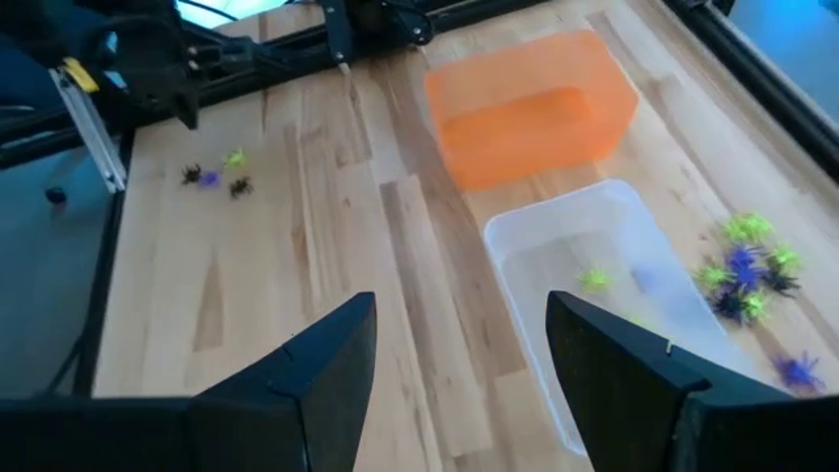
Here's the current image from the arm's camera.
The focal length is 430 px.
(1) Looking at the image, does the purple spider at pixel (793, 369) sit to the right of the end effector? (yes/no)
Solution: yes
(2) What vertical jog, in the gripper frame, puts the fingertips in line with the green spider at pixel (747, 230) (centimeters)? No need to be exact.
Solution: Shift 7 centimeters down.
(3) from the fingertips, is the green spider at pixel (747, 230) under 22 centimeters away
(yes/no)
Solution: no
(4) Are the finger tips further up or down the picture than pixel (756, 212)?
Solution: The finger tips are further down in the picture.
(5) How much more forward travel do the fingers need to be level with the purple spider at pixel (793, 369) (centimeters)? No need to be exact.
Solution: Around 17 centimeters forward.
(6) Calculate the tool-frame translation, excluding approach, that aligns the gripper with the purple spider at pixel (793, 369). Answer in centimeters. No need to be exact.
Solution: Go 27 centimeters right and 15 centimeters down.
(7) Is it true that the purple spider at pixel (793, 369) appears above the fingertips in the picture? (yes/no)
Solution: No.
